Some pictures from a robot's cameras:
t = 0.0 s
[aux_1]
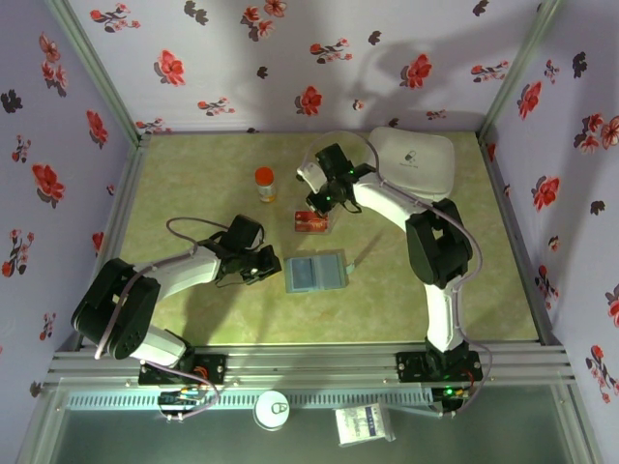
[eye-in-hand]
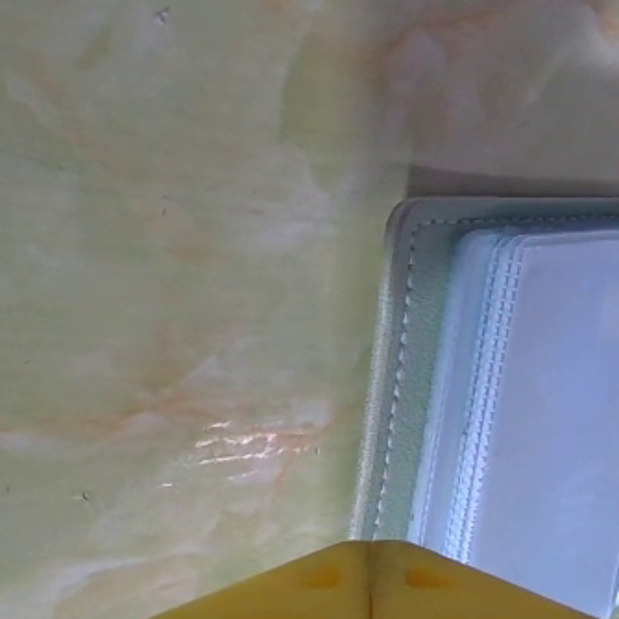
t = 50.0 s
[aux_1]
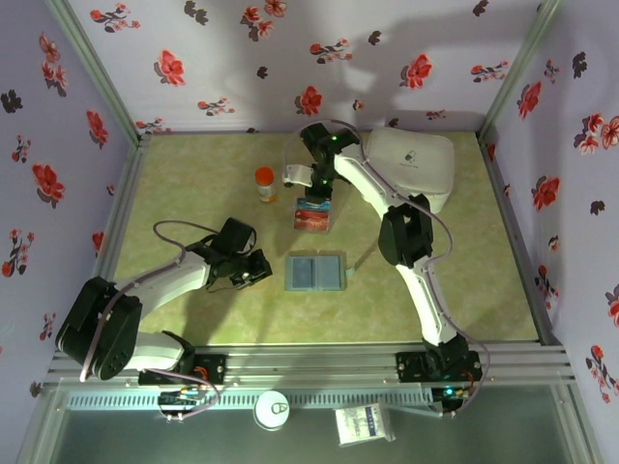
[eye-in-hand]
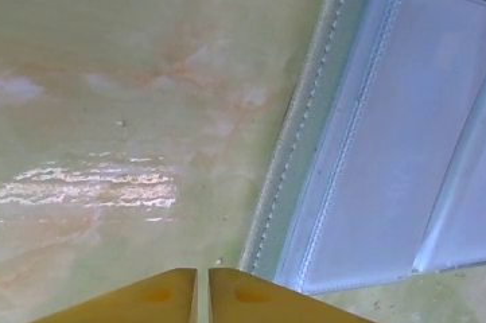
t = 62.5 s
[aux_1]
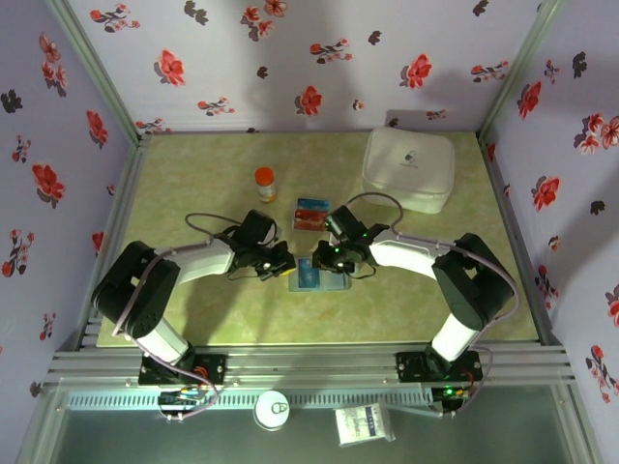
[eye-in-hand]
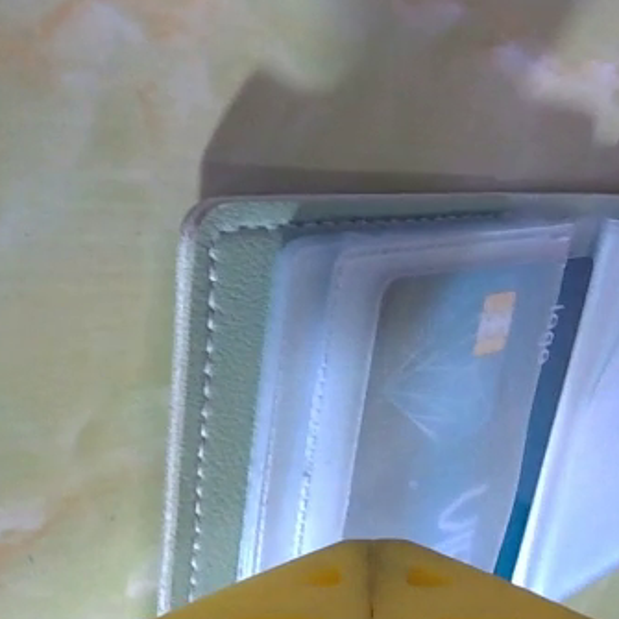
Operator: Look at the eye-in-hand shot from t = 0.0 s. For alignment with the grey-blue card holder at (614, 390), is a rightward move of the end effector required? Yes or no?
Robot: Yes.
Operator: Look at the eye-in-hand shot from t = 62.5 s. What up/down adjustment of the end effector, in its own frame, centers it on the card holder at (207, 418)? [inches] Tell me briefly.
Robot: The card holder at (207, 418) is 0.4 inches up.
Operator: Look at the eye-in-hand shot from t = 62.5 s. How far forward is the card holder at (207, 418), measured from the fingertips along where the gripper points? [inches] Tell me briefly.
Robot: Approximately 0.4 inches.
